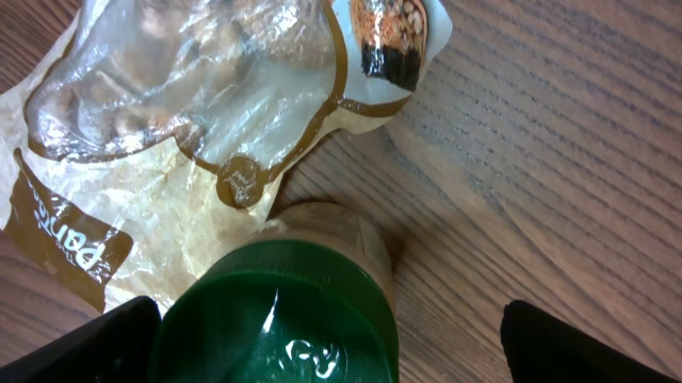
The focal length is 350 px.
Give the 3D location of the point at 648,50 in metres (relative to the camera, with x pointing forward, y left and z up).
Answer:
(0.139, -0.126, 0.057)

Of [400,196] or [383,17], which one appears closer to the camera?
[383,17]

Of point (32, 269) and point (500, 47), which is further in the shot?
point (32, 269)

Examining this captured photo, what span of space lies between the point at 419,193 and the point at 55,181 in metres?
0.157

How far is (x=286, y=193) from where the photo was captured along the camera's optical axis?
0.166 meters

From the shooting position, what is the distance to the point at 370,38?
13.5 cm

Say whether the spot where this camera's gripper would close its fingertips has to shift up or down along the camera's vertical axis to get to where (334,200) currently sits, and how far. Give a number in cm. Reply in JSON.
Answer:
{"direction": "up", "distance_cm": 3.0}

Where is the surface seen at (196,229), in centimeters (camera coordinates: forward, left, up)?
(16.0, 6.6, -1.8)

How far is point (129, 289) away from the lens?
0.157 metres

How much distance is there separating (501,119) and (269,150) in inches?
4.02

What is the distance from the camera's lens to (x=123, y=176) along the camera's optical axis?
149 millimetres

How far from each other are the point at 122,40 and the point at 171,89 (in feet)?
0.085

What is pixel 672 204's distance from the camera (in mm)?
147

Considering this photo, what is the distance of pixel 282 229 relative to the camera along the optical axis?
12.0 cm

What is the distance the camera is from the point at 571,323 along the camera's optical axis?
160 mm

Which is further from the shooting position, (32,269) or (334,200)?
(32,269)

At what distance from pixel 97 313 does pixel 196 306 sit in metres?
0.148

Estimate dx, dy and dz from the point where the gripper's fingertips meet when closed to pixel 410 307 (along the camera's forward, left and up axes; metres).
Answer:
(0.073, -0.036, -0.022)

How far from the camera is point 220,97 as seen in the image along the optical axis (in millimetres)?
142

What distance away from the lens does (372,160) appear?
159 mm

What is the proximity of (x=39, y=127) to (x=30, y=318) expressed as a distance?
0.124 m

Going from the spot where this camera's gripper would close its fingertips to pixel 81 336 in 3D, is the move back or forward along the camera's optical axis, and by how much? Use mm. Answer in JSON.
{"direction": "back", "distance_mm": 28}

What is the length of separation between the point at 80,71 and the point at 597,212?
0.743 feet

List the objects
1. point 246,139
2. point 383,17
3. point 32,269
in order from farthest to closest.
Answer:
point 32,269 > point 246,139 > point 383,17

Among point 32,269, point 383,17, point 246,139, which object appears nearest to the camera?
point 383,17

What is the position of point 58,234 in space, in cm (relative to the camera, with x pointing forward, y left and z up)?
(14.9, 12.2, -1.9)

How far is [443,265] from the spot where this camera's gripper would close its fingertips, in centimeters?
8.4
